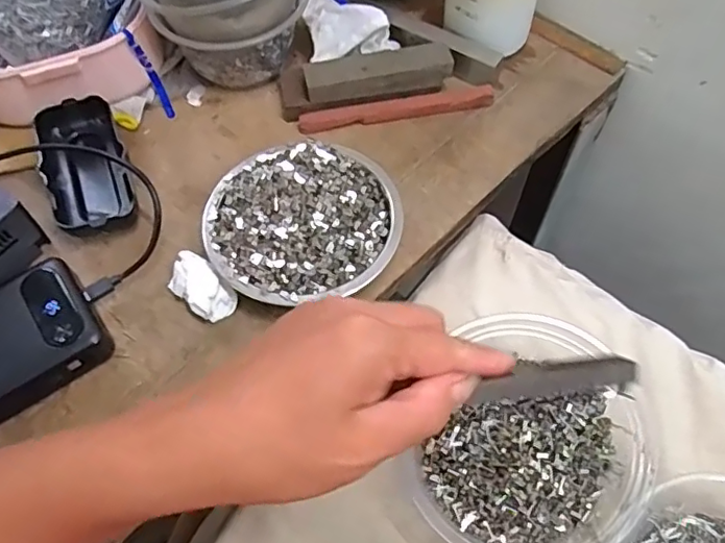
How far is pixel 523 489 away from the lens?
0.310 m

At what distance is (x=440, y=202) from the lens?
0.410 meters

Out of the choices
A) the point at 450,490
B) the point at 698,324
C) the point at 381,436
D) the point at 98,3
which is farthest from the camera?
the point at 698,324

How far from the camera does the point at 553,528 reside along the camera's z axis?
0.312 m

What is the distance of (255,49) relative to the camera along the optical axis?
1.428ft

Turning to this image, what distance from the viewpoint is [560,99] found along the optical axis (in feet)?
1.492

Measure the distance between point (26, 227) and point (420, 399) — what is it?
0.958ft

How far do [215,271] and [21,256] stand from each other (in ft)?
0.437

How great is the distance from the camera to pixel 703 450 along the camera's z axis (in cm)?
35.3

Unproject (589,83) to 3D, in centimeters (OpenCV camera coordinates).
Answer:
(18.1, -14.9, 46.5)

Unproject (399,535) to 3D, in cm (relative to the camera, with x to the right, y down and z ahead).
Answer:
(2.1, 14.8, 32.6)

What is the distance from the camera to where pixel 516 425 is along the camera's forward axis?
1.051ft

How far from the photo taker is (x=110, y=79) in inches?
17.18

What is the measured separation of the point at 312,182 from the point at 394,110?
0.106 metres

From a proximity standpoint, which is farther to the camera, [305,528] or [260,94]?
[260,94]

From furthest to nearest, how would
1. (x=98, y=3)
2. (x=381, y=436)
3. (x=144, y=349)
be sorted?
(x=98, y=3) → (x=144, y=349) → (x=381, y=436)

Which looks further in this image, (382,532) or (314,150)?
(314,150)

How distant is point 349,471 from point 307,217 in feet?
0.655

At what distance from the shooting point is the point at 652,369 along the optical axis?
37.7cm

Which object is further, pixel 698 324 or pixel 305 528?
pixel 698 324

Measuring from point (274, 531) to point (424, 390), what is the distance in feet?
0.549

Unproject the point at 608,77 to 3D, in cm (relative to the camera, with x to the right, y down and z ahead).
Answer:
(19.8, -15.6, 47.1)

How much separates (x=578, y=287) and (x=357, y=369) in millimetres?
269
